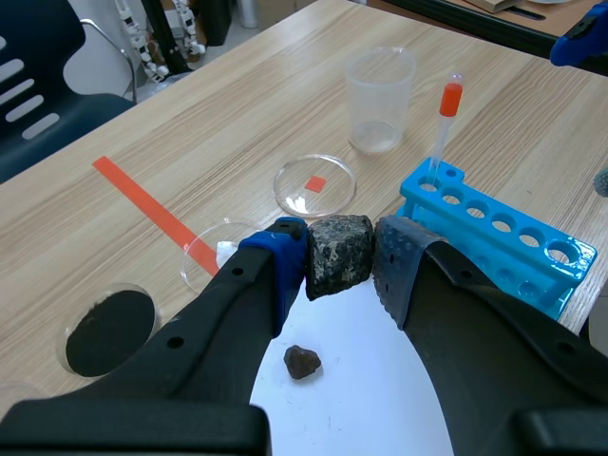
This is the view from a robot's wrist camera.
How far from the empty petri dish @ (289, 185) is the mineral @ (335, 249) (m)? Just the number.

0.298

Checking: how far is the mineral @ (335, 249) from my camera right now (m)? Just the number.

0.137

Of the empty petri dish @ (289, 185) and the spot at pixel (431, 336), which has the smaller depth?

spot at pixel (431, 336)

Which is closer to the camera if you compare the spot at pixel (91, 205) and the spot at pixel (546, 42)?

spot at pixel (91, 205)

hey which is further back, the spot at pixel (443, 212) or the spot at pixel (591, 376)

spot at pixel (443, 212)

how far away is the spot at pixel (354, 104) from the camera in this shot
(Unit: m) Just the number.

0.403

